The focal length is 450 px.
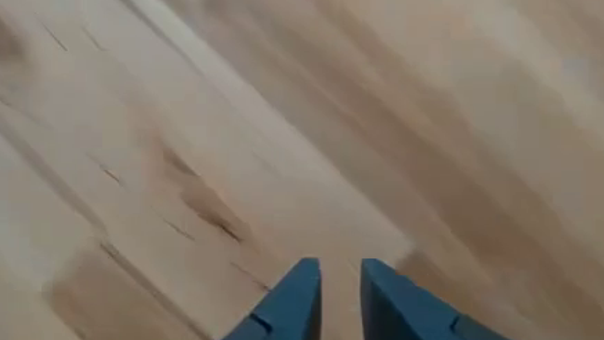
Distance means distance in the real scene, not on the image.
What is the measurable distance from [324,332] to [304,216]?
0.167 feet

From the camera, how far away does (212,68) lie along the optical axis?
20.4cm

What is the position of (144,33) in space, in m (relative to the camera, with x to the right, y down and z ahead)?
(-0.071, -0.061, 0.207)

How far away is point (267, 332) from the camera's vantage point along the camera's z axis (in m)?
0.067

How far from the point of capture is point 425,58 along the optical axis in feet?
0.653

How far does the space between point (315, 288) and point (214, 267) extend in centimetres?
11.8

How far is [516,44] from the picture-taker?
0.649ft

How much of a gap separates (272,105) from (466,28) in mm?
91

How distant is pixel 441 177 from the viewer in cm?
19.4

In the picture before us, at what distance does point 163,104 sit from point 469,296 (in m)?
0.158

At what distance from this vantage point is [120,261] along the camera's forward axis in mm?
197

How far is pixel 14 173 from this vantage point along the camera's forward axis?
8.02 inches

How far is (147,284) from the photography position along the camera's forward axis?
0.195 metres

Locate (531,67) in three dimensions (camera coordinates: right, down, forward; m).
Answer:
(0.099, -0.044, 0.197)

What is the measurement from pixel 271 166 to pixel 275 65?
1.76 inches

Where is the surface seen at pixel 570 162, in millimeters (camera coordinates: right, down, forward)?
(115, -3, 192)

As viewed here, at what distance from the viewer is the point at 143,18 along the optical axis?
8.17 inches

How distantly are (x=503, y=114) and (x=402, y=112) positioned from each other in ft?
0.142
